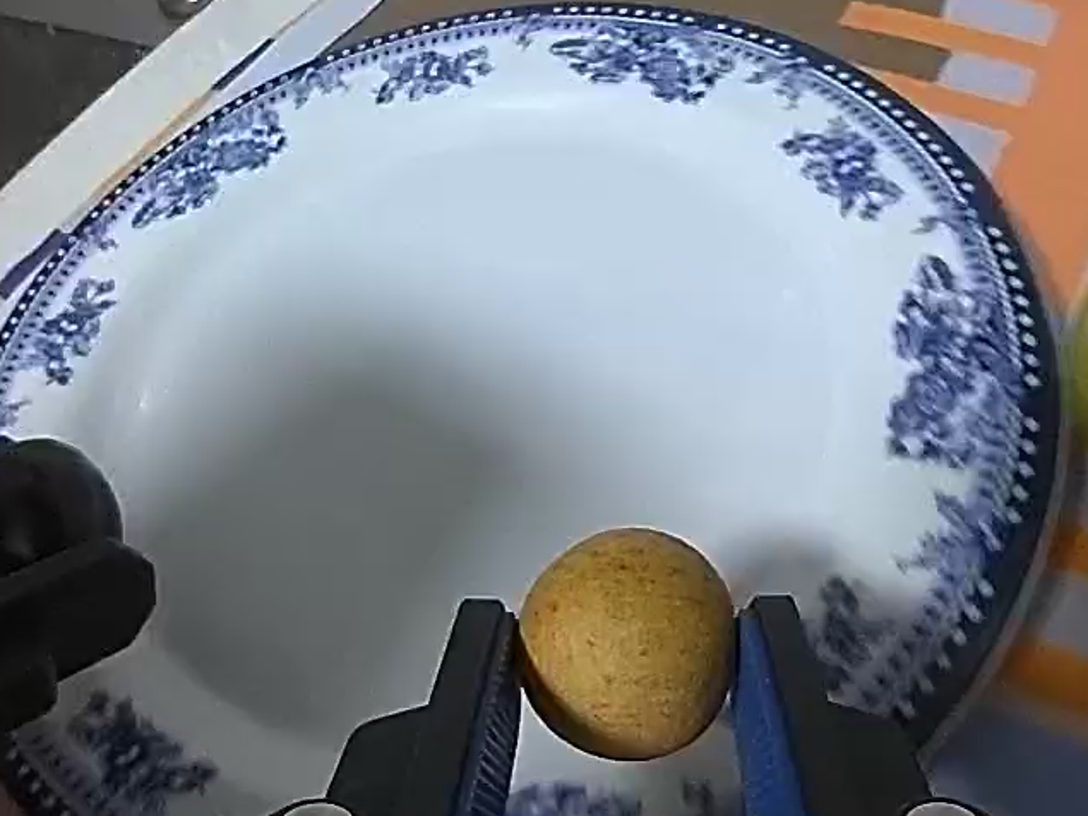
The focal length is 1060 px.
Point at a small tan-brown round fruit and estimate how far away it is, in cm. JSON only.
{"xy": [631, 607], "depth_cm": 11.1}
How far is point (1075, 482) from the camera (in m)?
0.168
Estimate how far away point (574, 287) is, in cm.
20.9
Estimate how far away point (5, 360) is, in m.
0.208
